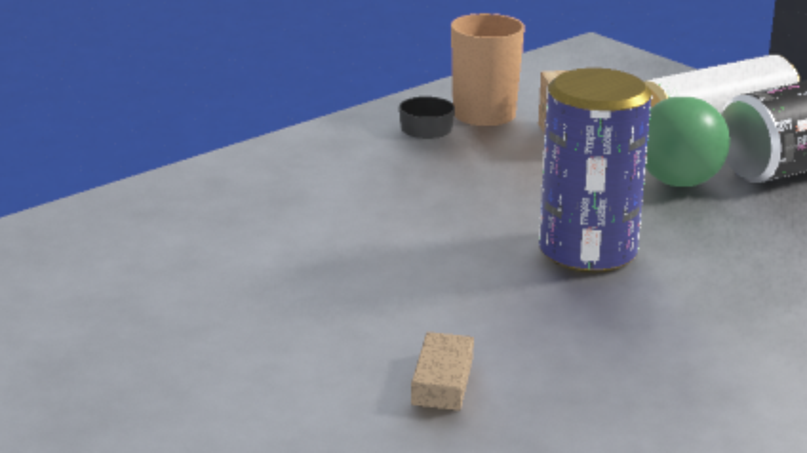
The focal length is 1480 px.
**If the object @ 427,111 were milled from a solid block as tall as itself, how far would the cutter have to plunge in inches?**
0.6

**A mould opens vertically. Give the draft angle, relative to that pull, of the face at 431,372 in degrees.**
90

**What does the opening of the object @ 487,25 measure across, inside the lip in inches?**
2.2

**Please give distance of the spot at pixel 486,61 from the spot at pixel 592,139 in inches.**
9.9

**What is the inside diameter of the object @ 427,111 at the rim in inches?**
1.7

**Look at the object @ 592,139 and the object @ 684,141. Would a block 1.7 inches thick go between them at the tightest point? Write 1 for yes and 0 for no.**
1

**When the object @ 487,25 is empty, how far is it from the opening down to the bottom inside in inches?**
2.9

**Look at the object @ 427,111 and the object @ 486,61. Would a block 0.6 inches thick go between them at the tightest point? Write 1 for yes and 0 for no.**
0

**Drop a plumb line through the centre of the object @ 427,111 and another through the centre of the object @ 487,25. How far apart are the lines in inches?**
2.3

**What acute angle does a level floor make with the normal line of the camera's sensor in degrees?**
27

